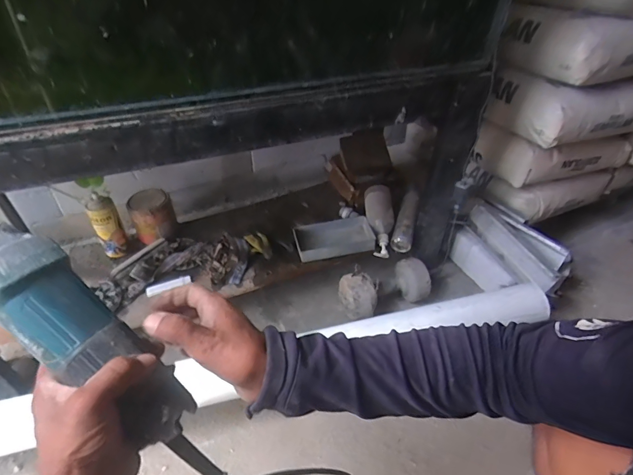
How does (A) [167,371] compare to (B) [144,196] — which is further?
(B) [144,196]

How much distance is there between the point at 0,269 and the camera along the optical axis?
0.293 metres

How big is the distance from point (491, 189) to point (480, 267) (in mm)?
254

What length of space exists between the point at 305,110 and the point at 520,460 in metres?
0.721

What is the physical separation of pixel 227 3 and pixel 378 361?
0.501 meters

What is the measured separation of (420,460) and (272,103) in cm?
69.1

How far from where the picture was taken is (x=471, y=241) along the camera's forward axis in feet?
3.433

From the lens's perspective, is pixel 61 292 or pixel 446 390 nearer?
pixel 61 292

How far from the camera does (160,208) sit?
0.999 m

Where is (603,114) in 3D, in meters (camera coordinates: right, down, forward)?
(0.657, -0.282, 0.870)

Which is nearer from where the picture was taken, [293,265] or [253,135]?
[253,135]

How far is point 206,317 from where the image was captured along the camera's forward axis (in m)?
0.347

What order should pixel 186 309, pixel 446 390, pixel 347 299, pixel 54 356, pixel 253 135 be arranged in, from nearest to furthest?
pixel 54 356 → pixel 446 390 → pixel 186 309 → pixel 253 135 → pixel 347 299

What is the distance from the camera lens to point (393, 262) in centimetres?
100.8

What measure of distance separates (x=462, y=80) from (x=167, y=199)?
30.30 inches

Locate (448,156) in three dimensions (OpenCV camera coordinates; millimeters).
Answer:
(311, -190, 893)

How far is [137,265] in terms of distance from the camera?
923 millimetres

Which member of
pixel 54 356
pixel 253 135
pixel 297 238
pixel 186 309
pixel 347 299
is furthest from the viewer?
pixel 297 238

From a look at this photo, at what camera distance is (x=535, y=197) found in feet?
3.446

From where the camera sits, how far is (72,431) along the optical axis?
0.258 m

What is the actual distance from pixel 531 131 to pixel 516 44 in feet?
0.691

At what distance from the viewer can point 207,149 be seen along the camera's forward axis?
24.60 inches

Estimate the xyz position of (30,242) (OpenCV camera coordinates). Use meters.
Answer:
(-0.237, 0.004, 0.315)
